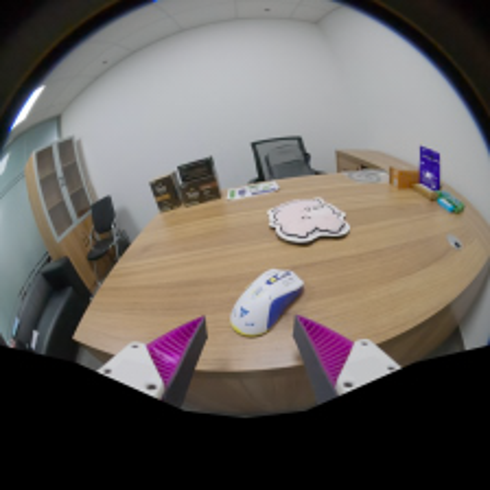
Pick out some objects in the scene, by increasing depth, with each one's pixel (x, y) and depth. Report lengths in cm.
- white computer mouse: [272, 292], 25.4 cm
- pink mouse pad: [300, 219], 45.1 cm
- dark brown box: [202, 169], 67.6 cm
- dark brown box: [206, 189], 70.8 cm
- dark brown box: [165, 189], 71.2 cm
- wooden cabinet: [346, 160], 123.9 cm
- black chair: [278, 158], 131.3 cm
- black chair: [106, 235], 198.7 cm

